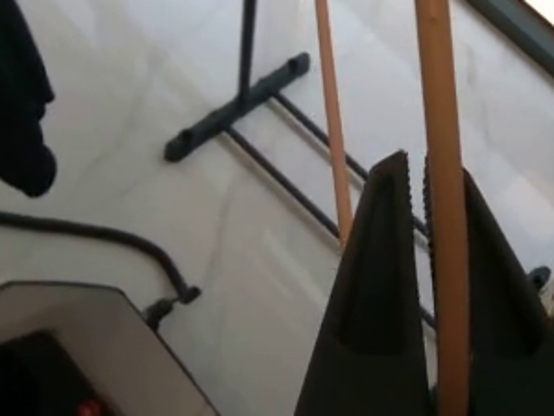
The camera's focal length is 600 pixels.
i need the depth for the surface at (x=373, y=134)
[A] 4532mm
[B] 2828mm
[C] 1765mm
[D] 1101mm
[D]

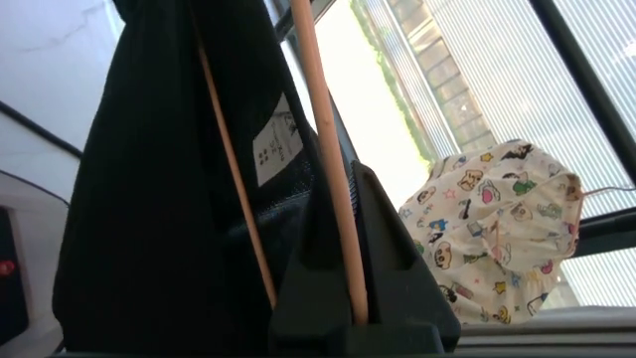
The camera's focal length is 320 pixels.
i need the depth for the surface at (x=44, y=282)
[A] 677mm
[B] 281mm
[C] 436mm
[A]

